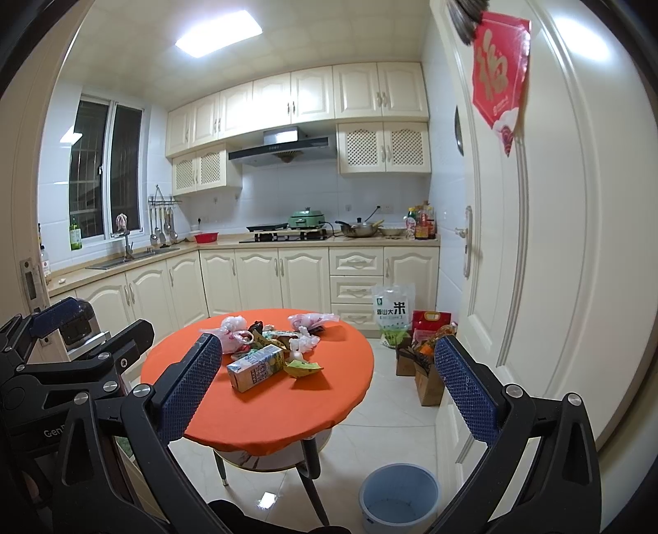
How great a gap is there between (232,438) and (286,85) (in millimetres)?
2398

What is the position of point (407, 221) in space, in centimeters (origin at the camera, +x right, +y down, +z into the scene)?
(62.9, -33.7, 187.2)

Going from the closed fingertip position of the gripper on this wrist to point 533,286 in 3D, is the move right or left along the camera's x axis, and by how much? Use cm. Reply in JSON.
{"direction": "right", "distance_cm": 39.7}

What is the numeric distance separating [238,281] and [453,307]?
5.445 feet

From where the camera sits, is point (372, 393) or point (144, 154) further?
point (144, 154)

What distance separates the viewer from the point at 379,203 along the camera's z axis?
2.224 metres

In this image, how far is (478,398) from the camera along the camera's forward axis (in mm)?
73

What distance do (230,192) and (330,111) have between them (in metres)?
1.316

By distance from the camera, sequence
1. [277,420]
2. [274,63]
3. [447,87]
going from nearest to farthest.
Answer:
1. [277,420]
2. [447,87]
3. [274,63]

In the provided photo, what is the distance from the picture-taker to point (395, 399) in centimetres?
126.3

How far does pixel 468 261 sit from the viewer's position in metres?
0.793

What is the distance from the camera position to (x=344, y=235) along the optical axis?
81.58 inches

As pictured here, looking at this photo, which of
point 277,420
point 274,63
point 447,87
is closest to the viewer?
point 277,420

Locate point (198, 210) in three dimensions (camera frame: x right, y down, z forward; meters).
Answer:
(-1.438, -0.606, 2.556)

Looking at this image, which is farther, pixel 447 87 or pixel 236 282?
pixel 236 282

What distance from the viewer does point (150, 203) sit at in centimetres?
202.4

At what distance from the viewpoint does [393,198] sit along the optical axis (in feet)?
7.197

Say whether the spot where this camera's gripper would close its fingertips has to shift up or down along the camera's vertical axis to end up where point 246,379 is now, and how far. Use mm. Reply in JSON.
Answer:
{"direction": "down", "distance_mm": 182}

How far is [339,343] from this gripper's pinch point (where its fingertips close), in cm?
50.9

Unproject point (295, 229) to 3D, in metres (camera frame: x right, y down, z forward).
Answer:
(-0.255, -0.290, 2.083)

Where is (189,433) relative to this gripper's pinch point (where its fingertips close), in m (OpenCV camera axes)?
(-0.223, 0.238, 0.171)

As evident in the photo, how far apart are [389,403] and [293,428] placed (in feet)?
3.653

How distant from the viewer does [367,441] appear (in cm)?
98.4

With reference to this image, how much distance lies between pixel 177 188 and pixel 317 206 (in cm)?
152.7

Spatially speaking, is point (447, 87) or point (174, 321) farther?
point (174, 321)

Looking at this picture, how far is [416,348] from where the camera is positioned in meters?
1.288

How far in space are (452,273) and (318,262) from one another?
971mm
